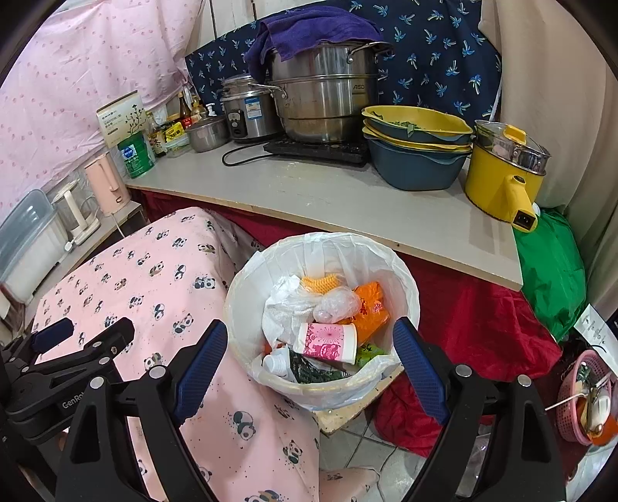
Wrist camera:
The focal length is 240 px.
How far away from the viewer does the orange wrapper seen at (371, 309) sit? Report lengths in centimetres. A rough figure will do. Answer: 34cm
Compared with the grey counter seen at (347, 200), is the trash bin seen at (247, 293) closer to the camera? Write 1 for yes and 0 for no. Answer: 1
Which is at a greater distance from the camera, the big steel steamer pot seen at (324, 99) or the white plastic bag seen at (402, 278)? Answer: the big steel steamer pot
How much distance separates the camera from the yellow electric pot seen at (499, 181)? Report lengths in centimetres. A rough figure will do. Answer: 31cm
Depth to the dark green packet seen at (313, 368), please. Report lengths in centimetres. A rough figure will do. Answer: 35cm
Tell me how far into the scene the spot at (460, 338) sits, measured from the camera. Report lengths in centimetres. A rough figure will do. Answer: 49cm
